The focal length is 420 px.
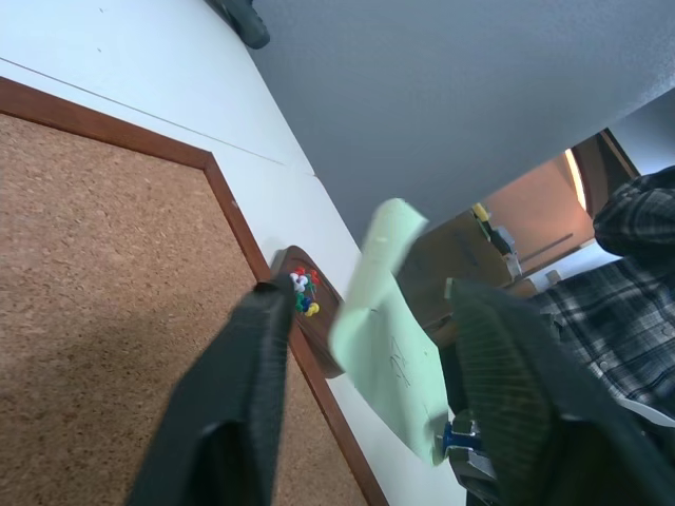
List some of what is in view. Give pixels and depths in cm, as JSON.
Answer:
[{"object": "lifted green note", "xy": [385, 337], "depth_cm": 11.7}]

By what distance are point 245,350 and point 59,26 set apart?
10.37 inches

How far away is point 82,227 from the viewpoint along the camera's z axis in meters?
0.162

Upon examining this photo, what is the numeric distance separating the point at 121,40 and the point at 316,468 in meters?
0.309

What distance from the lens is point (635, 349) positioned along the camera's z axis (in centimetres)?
65.3

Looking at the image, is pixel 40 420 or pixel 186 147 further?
pixel 186 147

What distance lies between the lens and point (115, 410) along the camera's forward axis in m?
0.134

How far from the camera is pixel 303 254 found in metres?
0.346

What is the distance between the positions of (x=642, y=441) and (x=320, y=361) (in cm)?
23.6

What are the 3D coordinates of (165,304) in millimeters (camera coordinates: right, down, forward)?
(-74, 20, 178)

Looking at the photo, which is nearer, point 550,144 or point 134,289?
point 134,289

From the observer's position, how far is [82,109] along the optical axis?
196mm

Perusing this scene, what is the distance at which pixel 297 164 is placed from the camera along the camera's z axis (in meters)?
0.531

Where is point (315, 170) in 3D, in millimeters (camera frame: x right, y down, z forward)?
(-37, -151, 725)

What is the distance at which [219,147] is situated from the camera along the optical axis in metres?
0.344

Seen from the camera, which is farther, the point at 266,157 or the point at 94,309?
the point at 266,157

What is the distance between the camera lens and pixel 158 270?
0.186 metres

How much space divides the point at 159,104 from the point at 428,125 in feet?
1.643
